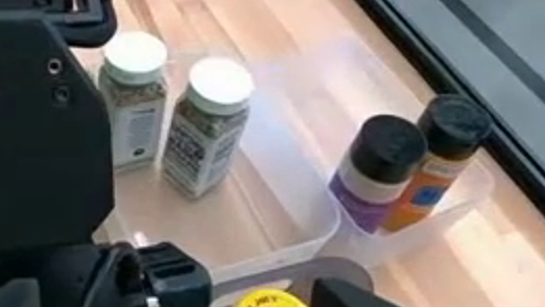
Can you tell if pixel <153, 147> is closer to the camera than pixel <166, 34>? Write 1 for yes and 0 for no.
1

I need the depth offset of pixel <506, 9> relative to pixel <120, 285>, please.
Pixel <506, 9> sits 237.9 cm further back.

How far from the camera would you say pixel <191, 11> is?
Approximately 71.6 cm.

